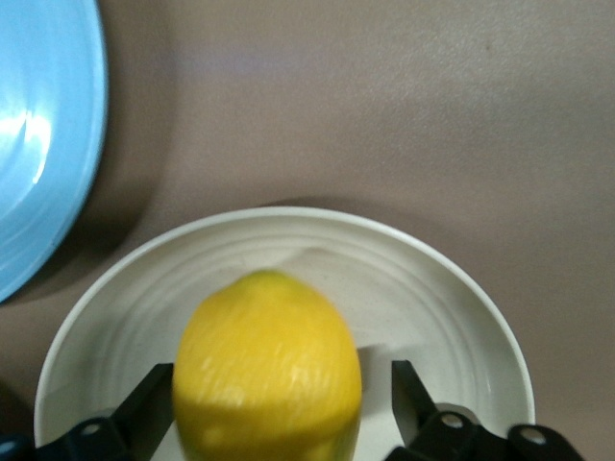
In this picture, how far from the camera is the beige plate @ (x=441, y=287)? roughly 16.4 cm
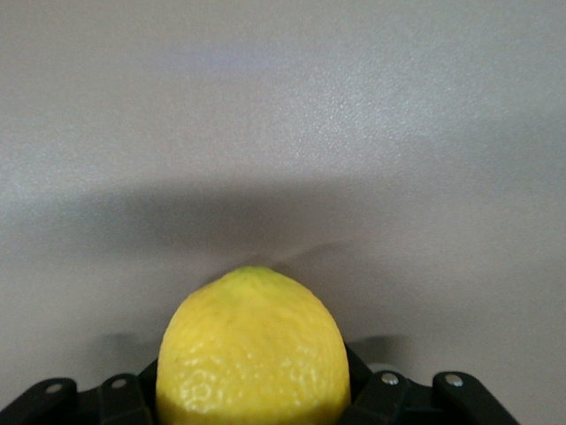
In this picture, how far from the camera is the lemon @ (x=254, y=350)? roughly 10.0 cm
